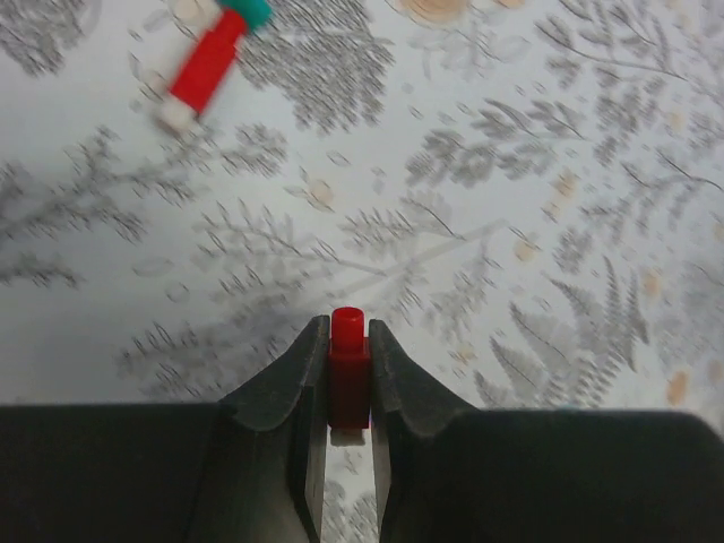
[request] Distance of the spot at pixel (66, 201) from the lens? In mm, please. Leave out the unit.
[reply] 131
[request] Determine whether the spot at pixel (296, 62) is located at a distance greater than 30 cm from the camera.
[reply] No
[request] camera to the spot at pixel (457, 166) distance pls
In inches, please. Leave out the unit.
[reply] 7.6
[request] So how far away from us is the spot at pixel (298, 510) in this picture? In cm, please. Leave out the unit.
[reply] 6.7
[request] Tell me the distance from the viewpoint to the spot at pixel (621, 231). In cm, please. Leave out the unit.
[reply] 24.5
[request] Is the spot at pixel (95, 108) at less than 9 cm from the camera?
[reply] No
